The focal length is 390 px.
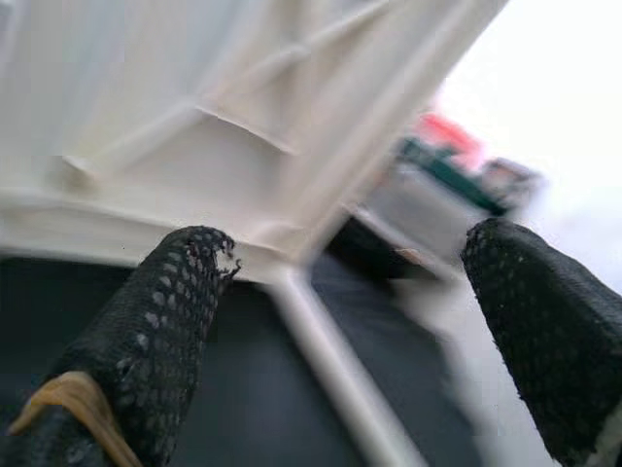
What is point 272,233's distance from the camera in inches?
16.89

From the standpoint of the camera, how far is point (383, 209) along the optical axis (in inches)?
34.46

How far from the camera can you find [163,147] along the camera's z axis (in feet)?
0.923

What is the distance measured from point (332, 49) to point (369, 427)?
1.159ft

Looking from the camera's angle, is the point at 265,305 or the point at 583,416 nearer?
the point at 583,416

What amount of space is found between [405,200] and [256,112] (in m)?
0.589

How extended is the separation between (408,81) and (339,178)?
118 millimetres

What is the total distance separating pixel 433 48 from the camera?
36.4 cm

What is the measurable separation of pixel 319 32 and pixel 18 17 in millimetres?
182

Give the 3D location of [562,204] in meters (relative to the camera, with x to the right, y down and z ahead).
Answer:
(0.517, -0.050, 0.809)

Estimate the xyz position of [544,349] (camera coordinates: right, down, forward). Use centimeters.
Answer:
(4.1, 2.1, 6.9)

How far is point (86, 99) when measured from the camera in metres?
0.236

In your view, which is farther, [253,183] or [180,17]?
[253,183]

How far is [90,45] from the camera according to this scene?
0.219 metres

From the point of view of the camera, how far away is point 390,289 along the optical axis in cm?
88.3

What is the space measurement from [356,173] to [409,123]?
7.6cm

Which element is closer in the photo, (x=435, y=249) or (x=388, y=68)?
(x=388, y=68)

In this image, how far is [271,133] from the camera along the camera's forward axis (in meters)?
0.333

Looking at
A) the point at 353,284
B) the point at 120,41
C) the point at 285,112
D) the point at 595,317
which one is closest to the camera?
the point at 595,317

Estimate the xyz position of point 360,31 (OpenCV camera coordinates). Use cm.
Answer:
(3.8, -15.5, 30.8)

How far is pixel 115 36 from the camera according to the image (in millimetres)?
223

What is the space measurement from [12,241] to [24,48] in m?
0.132

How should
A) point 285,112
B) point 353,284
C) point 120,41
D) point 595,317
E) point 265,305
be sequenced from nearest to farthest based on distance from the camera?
point 595,317, point 120,41, point 285,112, point 265,305, point 353,284
